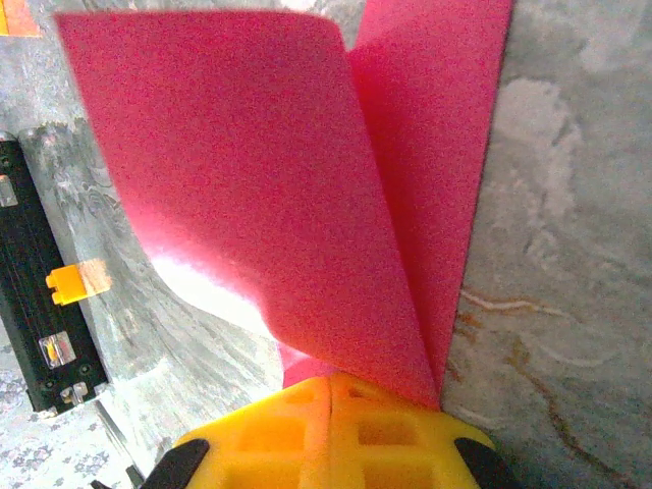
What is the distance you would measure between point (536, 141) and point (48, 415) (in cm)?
49.1

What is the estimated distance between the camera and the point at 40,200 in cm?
41.5

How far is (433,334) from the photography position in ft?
0.215

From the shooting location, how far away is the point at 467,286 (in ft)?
0.200

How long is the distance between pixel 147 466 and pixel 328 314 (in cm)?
43.9

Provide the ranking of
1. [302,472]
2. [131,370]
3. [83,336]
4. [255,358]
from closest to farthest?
[302,472], [255,358], [131,370], [83,336]

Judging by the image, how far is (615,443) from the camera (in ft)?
0.167

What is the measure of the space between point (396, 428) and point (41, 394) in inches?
17.79

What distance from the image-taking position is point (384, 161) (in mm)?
61

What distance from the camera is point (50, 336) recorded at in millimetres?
401

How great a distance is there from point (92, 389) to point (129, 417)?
64 mm

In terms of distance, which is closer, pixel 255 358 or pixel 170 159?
pixel 170 159

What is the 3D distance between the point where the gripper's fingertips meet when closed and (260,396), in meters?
0.049

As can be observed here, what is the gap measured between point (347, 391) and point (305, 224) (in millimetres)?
38

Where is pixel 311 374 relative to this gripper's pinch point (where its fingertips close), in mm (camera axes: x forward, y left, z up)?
(1, 5, 5)

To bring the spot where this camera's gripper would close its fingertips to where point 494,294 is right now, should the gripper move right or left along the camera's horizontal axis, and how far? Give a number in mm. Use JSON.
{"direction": "right", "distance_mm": 23}

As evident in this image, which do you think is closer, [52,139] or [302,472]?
[302,472]

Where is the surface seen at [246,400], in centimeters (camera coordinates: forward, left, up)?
(14.3, 2.9, -5.6)

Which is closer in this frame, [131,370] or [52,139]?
[52,139]

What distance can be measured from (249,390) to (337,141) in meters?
0.108

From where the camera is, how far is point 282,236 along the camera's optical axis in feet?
0.205

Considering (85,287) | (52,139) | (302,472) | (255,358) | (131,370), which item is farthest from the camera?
(85,287)

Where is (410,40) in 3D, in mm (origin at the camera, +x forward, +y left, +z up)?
(53, -11, 27)

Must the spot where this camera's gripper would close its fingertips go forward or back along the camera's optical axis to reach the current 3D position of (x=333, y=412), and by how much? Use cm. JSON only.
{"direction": "back", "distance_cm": 2.1}

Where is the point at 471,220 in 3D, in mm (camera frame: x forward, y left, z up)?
(56, -20, 3)

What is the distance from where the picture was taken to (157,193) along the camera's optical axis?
0.206 feet

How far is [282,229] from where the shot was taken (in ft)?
0.203
